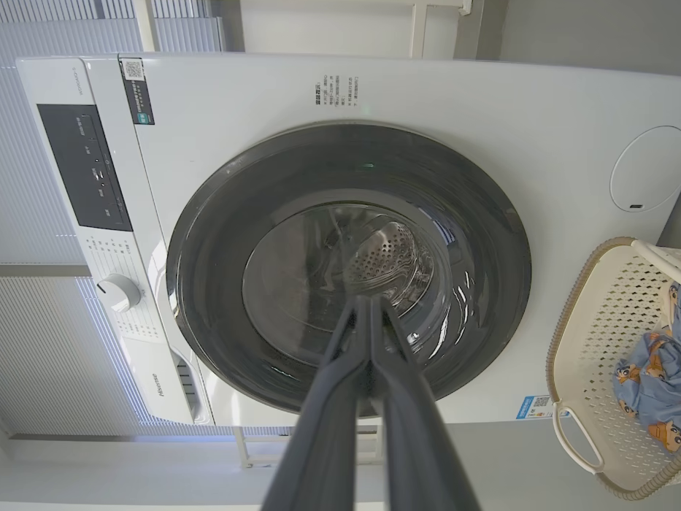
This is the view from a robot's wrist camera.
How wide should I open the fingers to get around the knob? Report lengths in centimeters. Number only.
5.2
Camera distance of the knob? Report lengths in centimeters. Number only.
47.5
